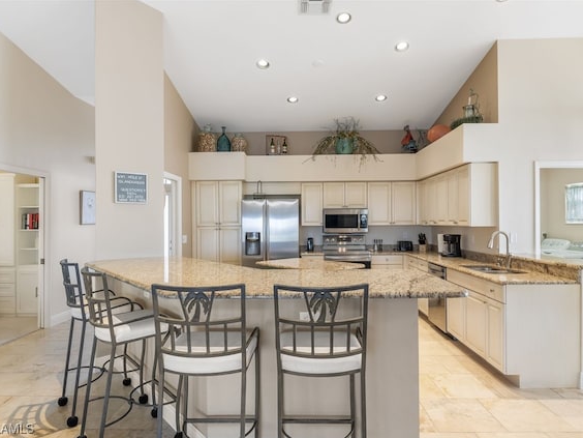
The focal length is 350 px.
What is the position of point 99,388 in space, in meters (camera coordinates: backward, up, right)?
(-2.92, -1.43, -1.61)

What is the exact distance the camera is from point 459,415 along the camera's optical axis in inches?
98.3

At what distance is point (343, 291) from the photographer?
1645 mm

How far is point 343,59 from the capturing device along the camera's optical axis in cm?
422

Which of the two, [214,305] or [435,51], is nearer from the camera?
[214,305]

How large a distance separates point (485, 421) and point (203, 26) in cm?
436

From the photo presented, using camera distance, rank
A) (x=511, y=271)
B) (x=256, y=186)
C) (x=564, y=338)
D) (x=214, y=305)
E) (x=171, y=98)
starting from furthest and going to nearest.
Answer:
1. (x=256, y=186)
2. (x=171, y=98)
3. (x=511, y=271)
4. (x=564, y=338)
5. (x=214, y=305)

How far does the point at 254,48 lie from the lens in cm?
404

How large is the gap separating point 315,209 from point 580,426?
3.99m

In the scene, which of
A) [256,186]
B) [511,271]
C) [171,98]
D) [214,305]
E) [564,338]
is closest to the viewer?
[214,305]

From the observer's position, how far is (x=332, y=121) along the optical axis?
222 inches

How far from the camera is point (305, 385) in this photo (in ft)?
6.70

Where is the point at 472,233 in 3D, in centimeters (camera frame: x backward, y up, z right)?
(-451, -19, 237)

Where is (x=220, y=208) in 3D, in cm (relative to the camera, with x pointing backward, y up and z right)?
(-539, 16, -110)

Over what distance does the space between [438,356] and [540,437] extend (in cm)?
135

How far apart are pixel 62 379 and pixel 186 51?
3595 millimetres

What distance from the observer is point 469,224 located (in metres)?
4.01

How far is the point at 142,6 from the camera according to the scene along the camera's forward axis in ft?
11.2

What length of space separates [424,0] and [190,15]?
7.74 ft

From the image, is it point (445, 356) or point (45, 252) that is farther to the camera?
point (45, 252)

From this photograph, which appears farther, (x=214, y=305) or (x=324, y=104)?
(x=324, y=104)

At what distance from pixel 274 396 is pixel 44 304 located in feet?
13.6

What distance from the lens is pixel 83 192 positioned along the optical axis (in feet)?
17.6
